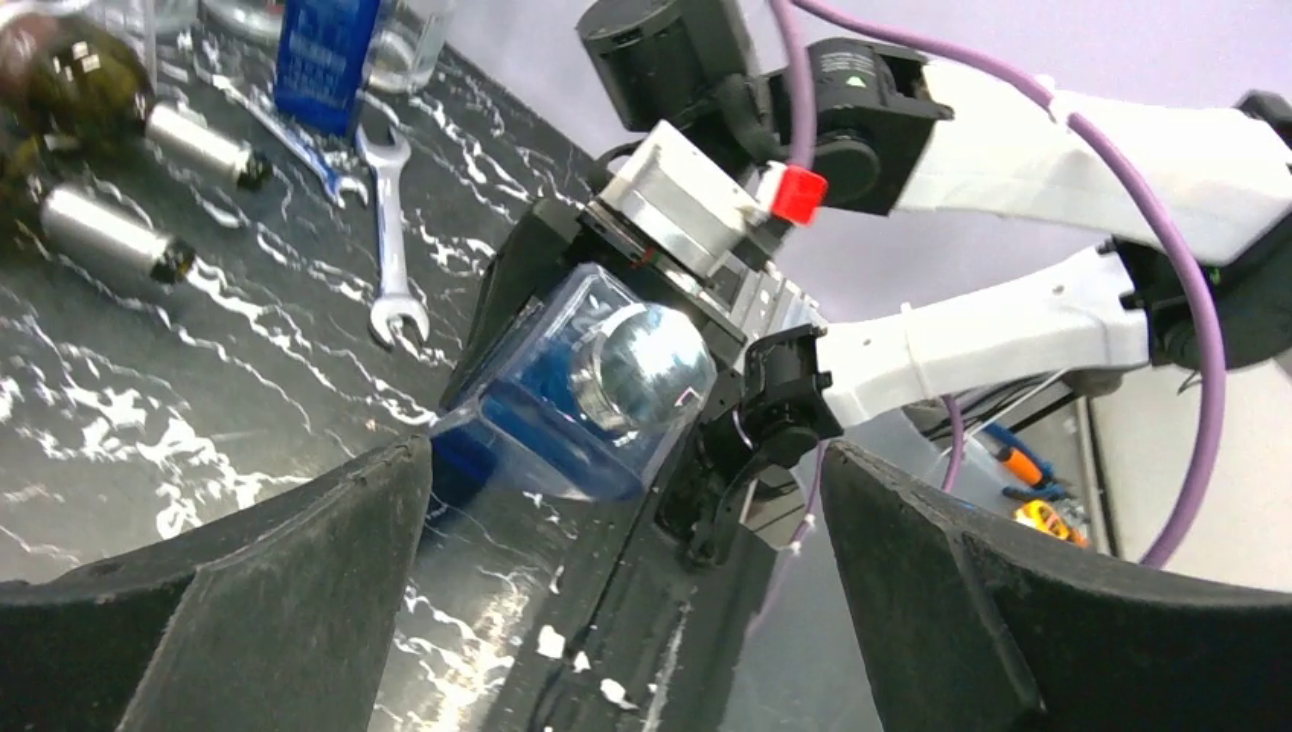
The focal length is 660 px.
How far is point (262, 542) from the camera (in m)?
0.09
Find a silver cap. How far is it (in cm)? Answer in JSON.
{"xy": [643, 374], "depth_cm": 17.7}
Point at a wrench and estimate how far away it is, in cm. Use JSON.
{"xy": [396, 305], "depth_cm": 49.7}
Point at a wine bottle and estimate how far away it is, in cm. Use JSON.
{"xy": [78, 95], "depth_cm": 39.4}
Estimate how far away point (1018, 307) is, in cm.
42.3
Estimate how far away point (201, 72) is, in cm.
51.4
